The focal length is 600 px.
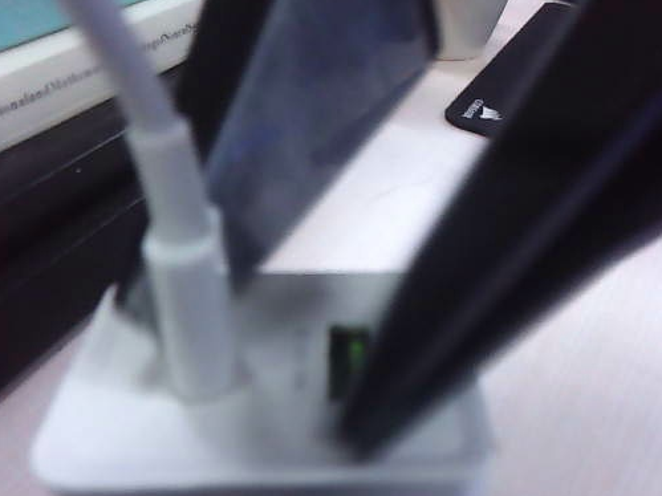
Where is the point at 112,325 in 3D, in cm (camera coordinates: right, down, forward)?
(-2.4, 0.9, 6.8)

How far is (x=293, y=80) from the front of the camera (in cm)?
7.6

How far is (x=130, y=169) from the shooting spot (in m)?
0.231

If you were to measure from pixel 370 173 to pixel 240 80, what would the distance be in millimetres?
234

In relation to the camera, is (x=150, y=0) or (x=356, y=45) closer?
(x=356, y=45)

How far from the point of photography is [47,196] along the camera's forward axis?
198mm

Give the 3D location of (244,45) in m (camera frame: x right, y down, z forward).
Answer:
(-0.009, -0.022, 0.066)

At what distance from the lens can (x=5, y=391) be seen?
0.603 ft

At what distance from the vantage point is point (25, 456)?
6.60 inches

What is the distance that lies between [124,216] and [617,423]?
18.3 cm

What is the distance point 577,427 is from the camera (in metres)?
0.189

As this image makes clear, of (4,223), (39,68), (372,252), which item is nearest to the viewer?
(4,223)

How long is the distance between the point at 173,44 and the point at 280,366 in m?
0.230

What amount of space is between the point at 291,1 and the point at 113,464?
5.1 centimetres

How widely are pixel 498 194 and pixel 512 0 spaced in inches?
21.61

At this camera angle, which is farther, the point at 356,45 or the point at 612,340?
the point at 612,340

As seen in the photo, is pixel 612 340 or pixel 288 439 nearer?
pixel 288 439

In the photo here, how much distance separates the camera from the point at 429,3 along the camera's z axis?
10.3 cm

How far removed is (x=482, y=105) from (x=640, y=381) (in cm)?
20.5

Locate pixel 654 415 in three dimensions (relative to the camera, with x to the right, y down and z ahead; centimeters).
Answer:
(10.8, 5.6, 19.5)

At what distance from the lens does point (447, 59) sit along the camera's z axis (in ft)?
1.407

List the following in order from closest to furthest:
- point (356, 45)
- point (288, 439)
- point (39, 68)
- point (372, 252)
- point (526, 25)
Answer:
point (288, 439), point (356, 45), point (39, 68), point (372, 252), point (526, 25)

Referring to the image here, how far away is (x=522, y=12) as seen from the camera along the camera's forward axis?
20.37 inches
